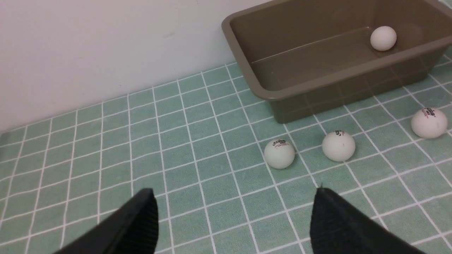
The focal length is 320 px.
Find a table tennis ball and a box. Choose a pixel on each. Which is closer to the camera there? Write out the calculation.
Table tennis ball: pixel (338, 144), depth ~ 39.9 cm
Box: pixel (313, 66), depth ~ 55.5 cm
Compare the depths: 39.9 < 55.5
Closer: table tennis ball
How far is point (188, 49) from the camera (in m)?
0.576
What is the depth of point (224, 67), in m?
0.604
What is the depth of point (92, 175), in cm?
48.5
